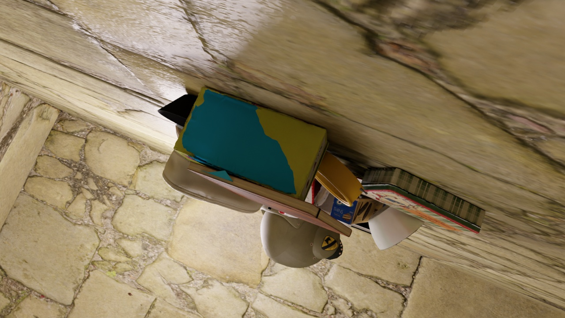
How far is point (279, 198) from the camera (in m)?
0.634
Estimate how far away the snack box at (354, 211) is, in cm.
90.7
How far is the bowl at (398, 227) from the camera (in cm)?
84.5
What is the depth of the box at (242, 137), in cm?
65.3
